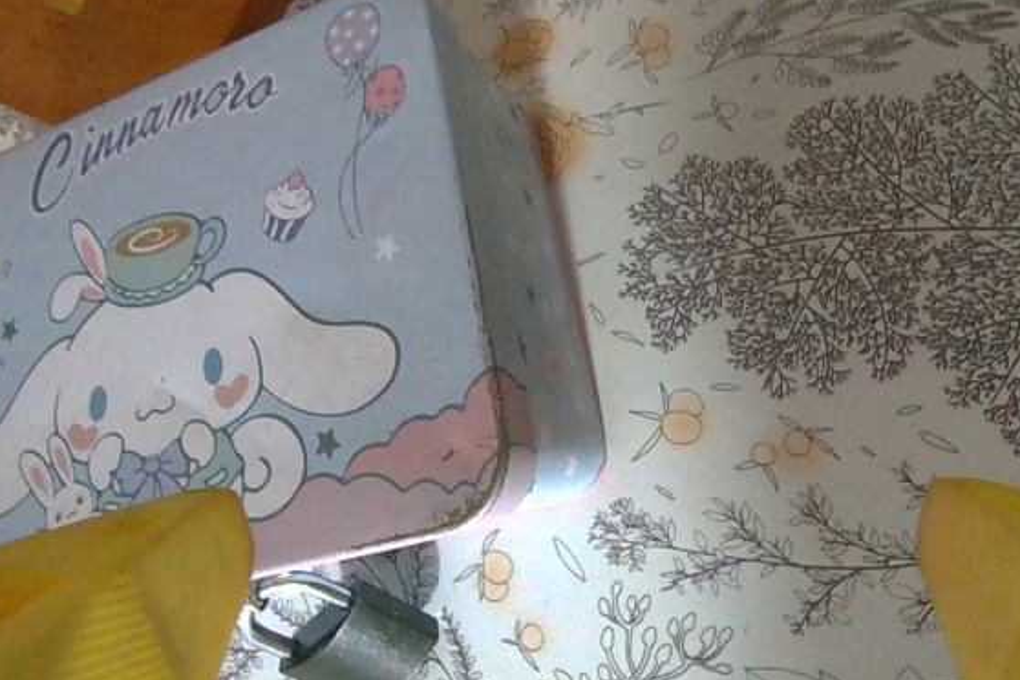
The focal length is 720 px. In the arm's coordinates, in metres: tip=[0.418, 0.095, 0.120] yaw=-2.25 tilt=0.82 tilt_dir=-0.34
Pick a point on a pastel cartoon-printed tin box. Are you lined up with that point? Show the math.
Pastel cartoon-printed tin box: pixel (280, 284)
Going straight down, the gripper lands at: (714, 502)
Gap right in the image ≈ -0.080 m
Gap up in the image ≈ 0.048 m
Image right, in the arm's axes = (cos(yaw), sin(yaw)) = (cos(-2.25), sin(-2.25)) = (-0.628, -0.778)
Image up, in the arm's axes = (-sin(yaw), cos(yaw)) = (0.778, -0.628)
Move = gap right * image right + gap up * image up = -0.080 * (-0.628, -0.778) + 0.048 * (0.778, -0.628) = (0.088, 0.032) m
Goal = tip + move = (0.418, 0.095) + (0.088, 0.032) = (0.506, 0.127) m
Distance to move = sqrt(0.088^2 + 0.032^2) = 0.094 m
Lined up (within 0.02 m)? 0.094 >= 0.02, so no
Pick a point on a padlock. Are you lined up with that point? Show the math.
Padlock: pixel (370, 640)
Going straight down, the gripper lands at: (714, 502)
Gap right in the image ≈ -0.089 m
Gap up in the image ≈ -0.033 m
Image right, in the arm's axes = (cos(yaw), sin(yaw)) = (cos(-2.25), sin(-2.25)) = (-0.628, -0.778)
Image up, in the arm's axes = (-sin(yaw), cos(yaw)) = (0.778, -0.628)
Move = gap right * image right + gap up * image up = -0.089 * (-0.628, -0.778) + (-0.033) * (0.778, -0.628) = (0.030, 0.090) m
Goal = tip + move = (0.418, 0.095) + (0.030, 0.090) = (0.448, 0.185) m
Distance to move = sqrt(0.030^2 + 0.090^2) = 0.095 m
Lined up (within 0.02 m)? 0.095 >= 0.02, so no
